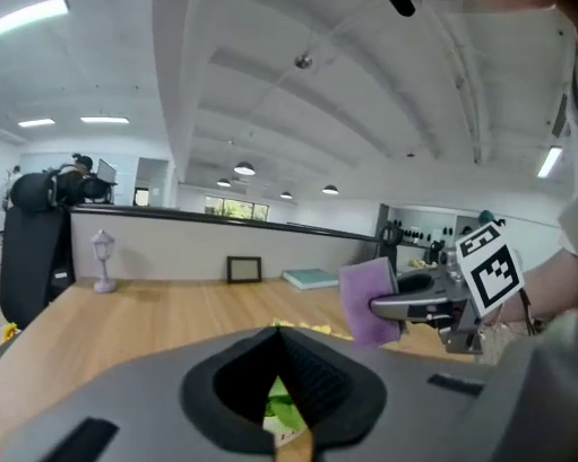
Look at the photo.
Which is more close to camera, point (319,137) or point (354,241)?
Point (354,241) is closest.

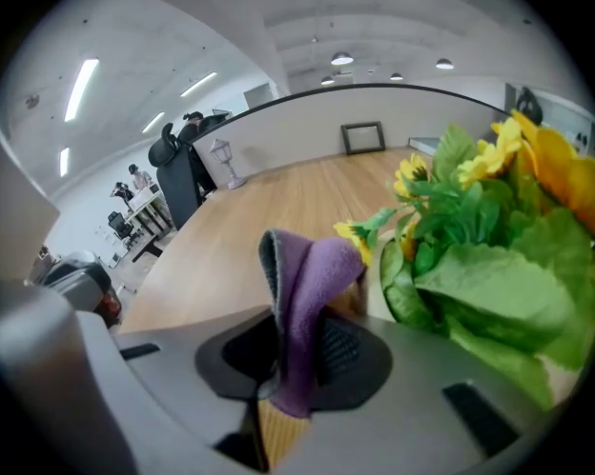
Which is more close to camera, point (214,277) or point (248,157)?
Point (214,277) is closest.

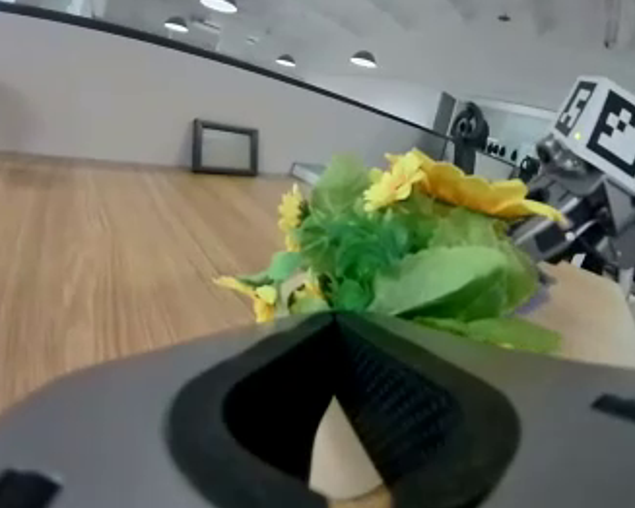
Which is more close to camera, point (560,241) or point (239,95)?
Point (560,241) is closest.

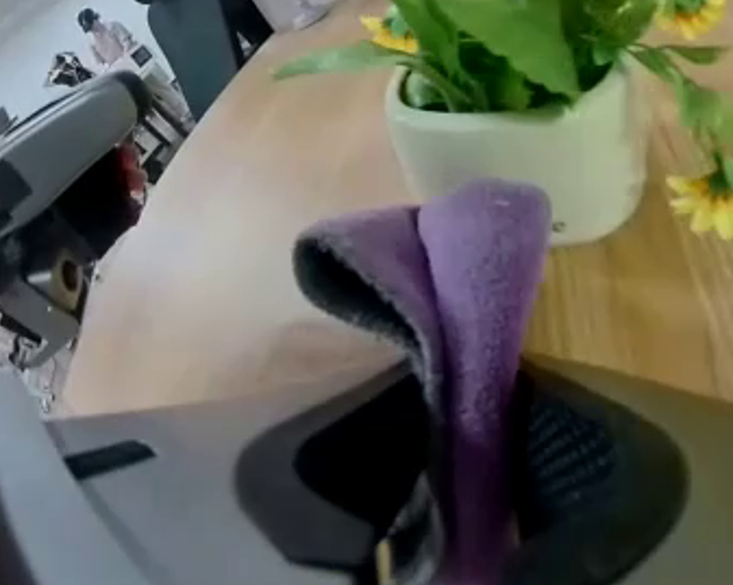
Which is more close to camera, point (486,455) or point (238,16)?
Point (486,455) is closest.

